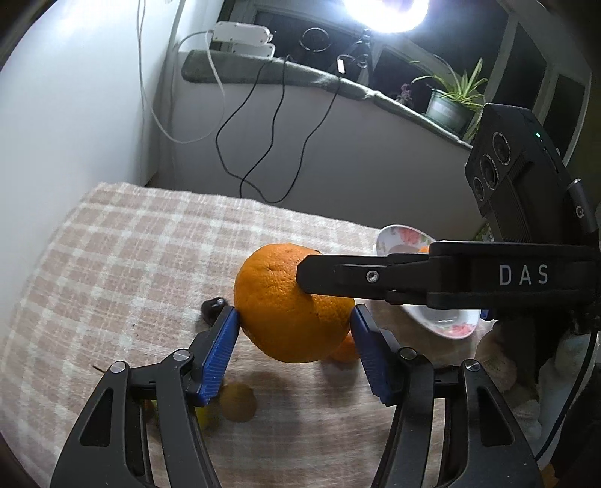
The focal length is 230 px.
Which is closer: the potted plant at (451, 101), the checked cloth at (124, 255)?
The checked cloth.

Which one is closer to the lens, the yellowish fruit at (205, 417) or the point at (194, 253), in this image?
The yellowish fruit at (205, 417).

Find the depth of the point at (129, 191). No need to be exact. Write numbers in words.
Twenty-four centimetres.

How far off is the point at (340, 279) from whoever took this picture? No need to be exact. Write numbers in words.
Nine centimetres.

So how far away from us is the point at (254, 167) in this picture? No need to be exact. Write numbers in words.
Fifty-two centimetres.

